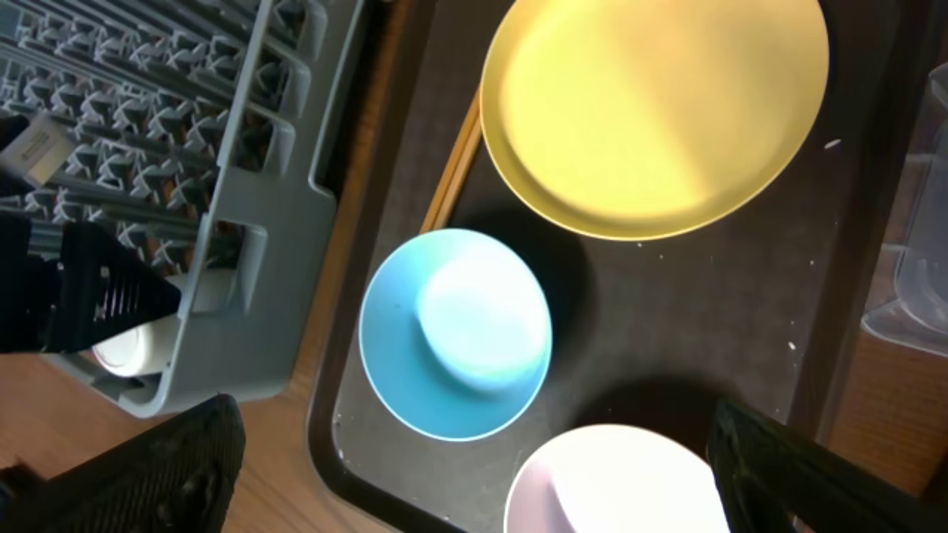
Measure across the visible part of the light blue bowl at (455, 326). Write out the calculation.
True size ≈ 11.9 cm
Edges: (455, 230), (455, 440)
Size in pixels = 440 - 230 = 210 px
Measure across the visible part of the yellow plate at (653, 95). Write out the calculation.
True size ≈ 17.9 cm
Edges: (482, 119), (813, 119)
Size in pixels = 813 - 482 = 331 px
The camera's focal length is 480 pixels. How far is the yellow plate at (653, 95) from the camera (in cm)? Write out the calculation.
Distance from the camera = focal length · true size / size in pixels = 480 · 17.9 / 331 = 26.0 cm
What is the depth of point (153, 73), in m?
0.420
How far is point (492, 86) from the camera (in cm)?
30.9
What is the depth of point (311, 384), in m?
0.366
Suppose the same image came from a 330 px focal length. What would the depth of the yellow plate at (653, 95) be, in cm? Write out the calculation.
Distance from the camera = focal length · true size / size in pixels = 330 · 17.9 / 331 = 17.8 cm
